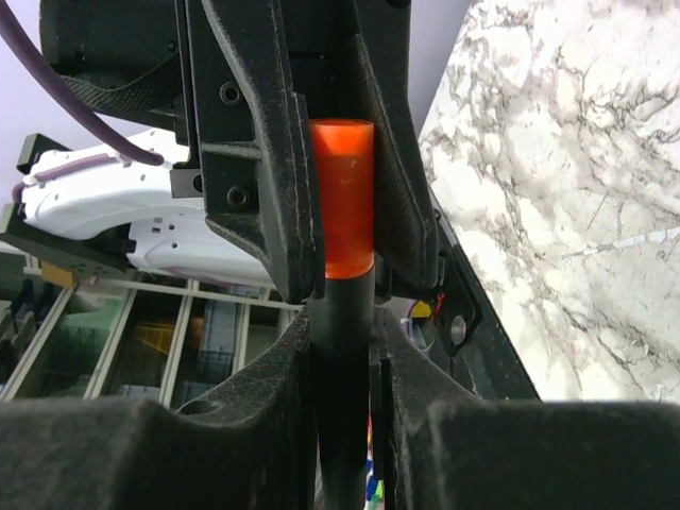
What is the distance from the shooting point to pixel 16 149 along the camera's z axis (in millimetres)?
673

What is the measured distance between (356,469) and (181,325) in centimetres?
266.7

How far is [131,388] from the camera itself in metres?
2.313

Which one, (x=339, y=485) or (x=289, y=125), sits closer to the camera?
(x=289, y=125)

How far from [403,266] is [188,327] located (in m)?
2.720

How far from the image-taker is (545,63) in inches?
16.24

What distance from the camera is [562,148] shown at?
371mm

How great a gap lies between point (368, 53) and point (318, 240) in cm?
5.2

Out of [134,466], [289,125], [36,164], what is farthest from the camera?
[36,164]

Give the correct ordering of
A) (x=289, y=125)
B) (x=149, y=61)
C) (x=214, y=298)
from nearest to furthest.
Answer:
(x=289, y=125)
(x=149, y=61)
(x=214, y=298)

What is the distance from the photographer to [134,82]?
0.206 meters

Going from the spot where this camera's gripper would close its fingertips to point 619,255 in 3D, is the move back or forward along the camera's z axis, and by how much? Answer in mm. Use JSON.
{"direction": "forward", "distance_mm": 149}

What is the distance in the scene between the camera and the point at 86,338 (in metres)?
2.460

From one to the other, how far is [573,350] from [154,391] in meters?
2.359

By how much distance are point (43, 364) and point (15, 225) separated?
2.289 m

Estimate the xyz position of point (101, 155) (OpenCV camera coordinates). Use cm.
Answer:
(-17.3, -7.3, 34.7)

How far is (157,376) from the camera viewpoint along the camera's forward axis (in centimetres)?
240.0

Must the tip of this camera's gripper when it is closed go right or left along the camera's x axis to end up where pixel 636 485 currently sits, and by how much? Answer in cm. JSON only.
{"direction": "right", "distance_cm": 1.7}

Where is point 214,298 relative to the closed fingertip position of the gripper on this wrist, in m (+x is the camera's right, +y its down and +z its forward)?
(-0.746, 0.237, 2.641)

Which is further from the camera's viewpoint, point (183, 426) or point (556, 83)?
point (556, 83)

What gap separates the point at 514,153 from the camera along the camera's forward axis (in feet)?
1.442

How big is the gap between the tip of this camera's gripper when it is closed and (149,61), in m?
0.143

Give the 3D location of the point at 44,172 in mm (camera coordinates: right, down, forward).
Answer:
(-229, -64, 370)

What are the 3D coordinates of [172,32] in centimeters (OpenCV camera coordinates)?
(-7.1, -9.5, 20.0)

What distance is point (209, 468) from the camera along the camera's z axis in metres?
0.044

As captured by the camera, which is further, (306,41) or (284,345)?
(306,41)

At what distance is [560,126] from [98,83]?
13.43 inches
